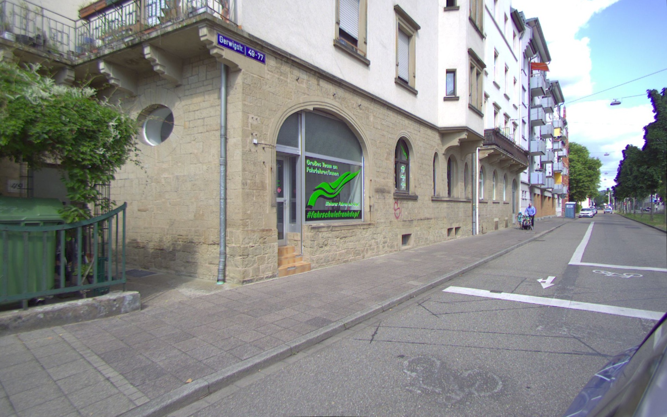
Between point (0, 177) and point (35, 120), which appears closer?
point (35, 120)

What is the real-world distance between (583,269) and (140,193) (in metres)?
10.5

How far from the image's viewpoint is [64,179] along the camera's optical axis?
4349mm

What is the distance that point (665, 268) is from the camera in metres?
8.44

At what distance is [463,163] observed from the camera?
16.6m

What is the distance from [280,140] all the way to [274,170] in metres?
0.82

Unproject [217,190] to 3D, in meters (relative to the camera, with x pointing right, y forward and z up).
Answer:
(-2.17, 6.73, 0.26)

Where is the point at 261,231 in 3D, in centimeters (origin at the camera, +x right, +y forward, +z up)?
(-132, 671, -51)

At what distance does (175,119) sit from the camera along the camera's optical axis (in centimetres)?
729

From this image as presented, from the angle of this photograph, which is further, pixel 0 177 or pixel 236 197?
pixel 0 177

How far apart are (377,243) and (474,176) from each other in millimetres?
9841

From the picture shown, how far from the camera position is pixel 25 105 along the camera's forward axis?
3.92 m

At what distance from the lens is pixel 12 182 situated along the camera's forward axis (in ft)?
24.3

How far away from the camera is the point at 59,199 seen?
4.54 metres

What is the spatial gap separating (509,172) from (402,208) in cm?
1675

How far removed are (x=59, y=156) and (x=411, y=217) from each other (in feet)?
32.6

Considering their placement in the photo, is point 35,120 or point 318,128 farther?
point 318,128

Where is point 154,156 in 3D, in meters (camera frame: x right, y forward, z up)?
(-3.88, 7.65, 1.03)

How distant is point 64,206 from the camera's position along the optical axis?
450 cm

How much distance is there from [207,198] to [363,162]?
4817 millimetres

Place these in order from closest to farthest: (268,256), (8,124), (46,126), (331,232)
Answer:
(8,124), (46,126), (268,256), (331,232)

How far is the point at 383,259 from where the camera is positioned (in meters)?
9.51

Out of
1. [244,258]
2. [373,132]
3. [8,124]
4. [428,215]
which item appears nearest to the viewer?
[8,124]
